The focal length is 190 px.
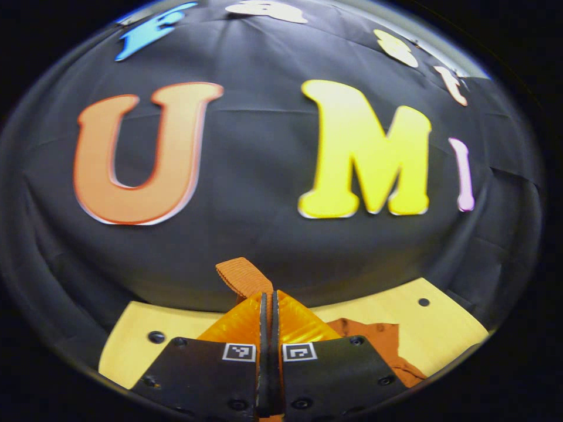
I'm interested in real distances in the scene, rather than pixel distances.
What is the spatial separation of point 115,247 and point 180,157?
0.746 feet

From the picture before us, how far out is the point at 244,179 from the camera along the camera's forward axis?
0.856 feet

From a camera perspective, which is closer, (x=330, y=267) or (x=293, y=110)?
(x=293, y=110)

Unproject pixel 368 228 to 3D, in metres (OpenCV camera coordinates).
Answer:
(0.156, 0.036, 0.311)

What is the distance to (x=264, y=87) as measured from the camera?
0.237 metres

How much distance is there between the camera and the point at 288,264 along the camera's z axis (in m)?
0.313

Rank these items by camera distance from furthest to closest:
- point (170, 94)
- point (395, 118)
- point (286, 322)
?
point (395, 118) → point (170, 94) → point (286, 322)

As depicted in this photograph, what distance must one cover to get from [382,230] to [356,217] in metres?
0.071

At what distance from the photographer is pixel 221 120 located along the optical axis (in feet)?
0.778

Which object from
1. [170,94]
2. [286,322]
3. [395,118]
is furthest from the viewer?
[395,118]

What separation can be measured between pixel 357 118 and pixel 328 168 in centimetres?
11.8

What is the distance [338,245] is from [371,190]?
0.123 metres

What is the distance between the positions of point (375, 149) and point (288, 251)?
0.250 metres

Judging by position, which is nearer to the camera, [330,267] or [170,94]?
[170,94]

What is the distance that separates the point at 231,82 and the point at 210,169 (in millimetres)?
172

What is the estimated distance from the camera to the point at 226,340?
0.068 metres

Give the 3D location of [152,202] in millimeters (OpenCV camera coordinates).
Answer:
(-198, -16, 241)

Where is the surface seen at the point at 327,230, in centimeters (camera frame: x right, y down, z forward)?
(7.7, 3.7, 30.3)

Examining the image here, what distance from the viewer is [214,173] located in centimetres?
25.1

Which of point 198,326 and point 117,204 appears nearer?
point 117,204

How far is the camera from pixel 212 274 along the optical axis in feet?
0.958

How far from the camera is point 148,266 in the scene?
0.858ft

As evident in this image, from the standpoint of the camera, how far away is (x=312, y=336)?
2.92 inches
